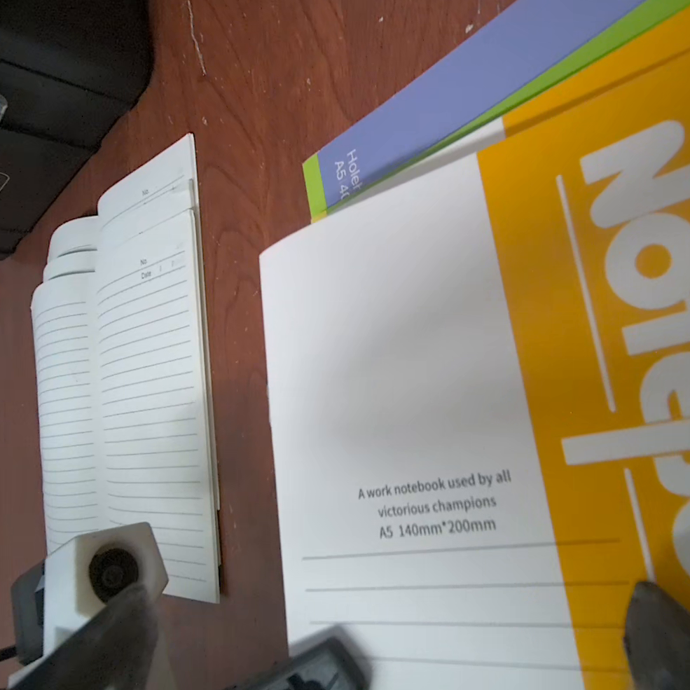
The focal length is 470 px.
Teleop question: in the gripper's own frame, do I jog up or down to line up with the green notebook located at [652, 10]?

Up

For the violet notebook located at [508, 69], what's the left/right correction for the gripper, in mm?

32 mm right

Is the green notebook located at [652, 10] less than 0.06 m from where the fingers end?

No

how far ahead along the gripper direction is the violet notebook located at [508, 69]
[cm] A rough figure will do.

10 cm

